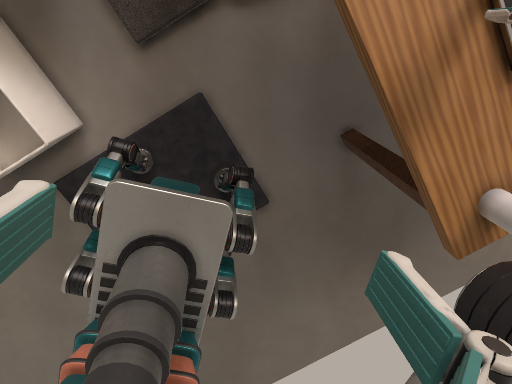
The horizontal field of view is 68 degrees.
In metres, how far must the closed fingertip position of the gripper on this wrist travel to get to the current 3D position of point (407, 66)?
0.557

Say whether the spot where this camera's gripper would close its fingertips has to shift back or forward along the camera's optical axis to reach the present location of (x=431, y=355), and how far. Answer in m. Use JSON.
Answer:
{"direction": "back", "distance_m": 0.039}

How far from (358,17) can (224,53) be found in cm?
80.7

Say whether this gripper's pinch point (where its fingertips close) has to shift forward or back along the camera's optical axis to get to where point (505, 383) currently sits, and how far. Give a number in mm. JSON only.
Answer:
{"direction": "back", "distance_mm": 55}

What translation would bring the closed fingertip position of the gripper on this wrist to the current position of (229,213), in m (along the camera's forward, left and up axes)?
(0.747, 0.050, -0.029)

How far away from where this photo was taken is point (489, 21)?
1.956 feet

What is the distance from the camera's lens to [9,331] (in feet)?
5.342

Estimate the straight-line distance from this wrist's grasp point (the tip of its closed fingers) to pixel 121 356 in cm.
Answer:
53.6

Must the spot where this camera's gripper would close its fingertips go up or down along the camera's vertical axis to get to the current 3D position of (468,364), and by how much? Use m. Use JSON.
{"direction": "down", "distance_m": 0.027}

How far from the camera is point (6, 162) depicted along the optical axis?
136.8cm

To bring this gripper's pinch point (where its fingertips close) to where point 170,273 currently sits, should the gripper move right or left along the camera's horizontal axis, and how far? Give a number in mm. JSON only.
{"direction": "left", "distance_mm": 172}

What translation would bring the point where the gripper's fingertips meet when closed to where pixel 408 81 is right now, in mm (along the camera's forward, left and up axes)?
(448, -264, 203)

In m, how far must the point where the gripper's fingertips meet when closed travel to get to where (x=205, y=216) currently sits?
0.753

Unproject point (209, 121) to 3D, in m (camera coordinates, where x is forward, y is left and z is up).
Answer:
(1.365, 0.168, 0.254)

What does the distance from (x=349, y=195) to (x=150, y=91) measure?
863 millimetres

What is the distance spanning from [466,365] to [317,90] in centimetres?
134.9

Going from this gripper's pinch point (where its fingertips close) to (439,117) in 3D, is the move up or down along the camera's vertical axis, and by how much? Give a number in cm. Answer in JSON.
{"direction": "up", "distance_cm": 15.0}

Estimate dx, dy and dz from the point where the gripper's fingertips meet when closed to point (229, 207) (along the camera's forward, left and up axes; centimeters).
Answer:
(74.3, 4.9, -1.5)

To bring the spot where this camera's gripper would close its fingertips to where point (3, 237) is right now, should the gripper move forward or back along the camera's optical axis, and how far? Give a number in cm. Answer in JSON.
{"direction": "back", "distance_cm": 4.9}

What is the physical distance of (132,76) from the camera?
1311 millimetres
